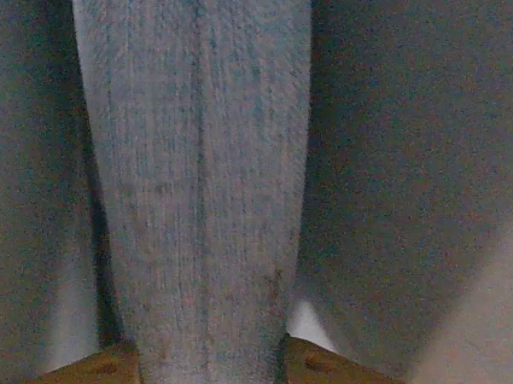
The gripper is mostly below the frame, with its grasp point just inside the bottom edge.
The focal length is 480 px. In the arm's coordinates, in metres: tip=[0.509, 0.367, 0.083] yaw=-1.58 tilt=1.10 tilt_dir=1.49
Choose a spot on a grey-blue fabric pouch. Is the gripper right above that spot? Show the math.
Grey-blue fabric pouch: pixel (190, 149)
Where the gripper would land: (213, 365)
Gap right in the picture ≈ 0.007 m (as if seen from straight overhead; perspective puts the point's pixel left of the landing spot)
Gap up in the picture ≈ 0.048 m
Picture right, in the arm's axes = (cos(yaw), sin(yaw)) = (cos(-1.58), sin(-1.58)) = (-0.009, -1.000)
Picture up, in the arm's axes = (-sin(yaw), cos(yaw)) = (1.000, -0.009)
Move = gap right · picture right + gap up · picture up = 0.007 · (-0.009, -1.000) + 0.048 · (1.000, -0.009) = (0.048, -0.007) m
New position = tip + move = (0.509, 0.367) + (0.048, -0.007) = (0.557, 0.360) m
Distance to move = √(0.048² + (-0.007)²) = 0.049 m
Lined up (within 0.02 m)? 0.049 ≥ 0.02, so no
